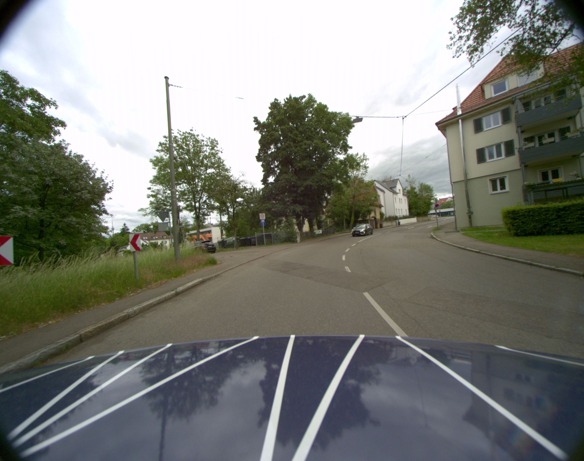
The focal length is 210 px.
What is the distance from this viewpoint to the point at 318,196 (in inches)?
909

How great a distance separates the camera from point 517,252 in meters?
8.97

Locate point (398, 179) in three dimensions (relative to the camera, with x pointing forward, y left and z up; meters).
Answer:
(56.42, -28.87, 14.50)

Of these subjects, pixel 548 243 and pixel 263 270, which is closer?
pixel 263 270

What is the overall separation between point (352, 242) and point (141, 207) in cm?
3222

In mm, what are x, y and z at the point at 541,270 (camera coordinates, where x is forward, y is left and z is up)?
(6358, -7686, -1162)

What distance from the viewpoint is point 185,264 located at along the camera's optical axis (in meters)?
7.81

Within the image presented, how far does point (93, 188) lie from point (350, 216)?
125 feet

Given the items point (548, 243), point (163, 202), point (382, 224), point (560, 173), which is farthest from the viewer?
point (382, 224)

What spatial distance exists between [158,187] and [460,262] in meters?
34.0

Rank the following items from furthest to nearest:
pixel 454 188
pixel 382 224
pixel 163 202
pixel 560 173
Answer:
pixel 382 224 → pixel 163 202 → pixel 454 188 → pixel 560 173

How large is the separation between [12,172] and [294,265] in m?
12.5

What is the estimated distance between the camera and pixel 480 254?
9.42m

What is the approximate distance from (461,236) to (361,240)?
7779mm

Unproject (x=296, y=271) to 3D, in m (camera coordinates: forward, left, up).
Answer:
(8.11, -0.14, -1.53)

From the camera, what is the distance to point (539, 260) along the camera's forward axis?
7338 mm

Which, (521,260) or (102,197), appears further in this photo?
(102,197)

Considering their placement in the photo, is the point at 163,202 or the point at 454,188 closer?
the point at 454,188

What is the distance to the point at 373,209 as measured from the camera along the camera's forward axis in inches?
1546

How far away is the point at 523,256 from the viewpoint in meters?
8.24

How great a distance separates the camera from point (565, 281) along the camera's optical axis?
5.48m

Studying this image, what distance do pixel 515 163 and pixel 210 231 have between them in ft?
260

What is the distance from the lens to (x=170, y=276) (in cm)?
724
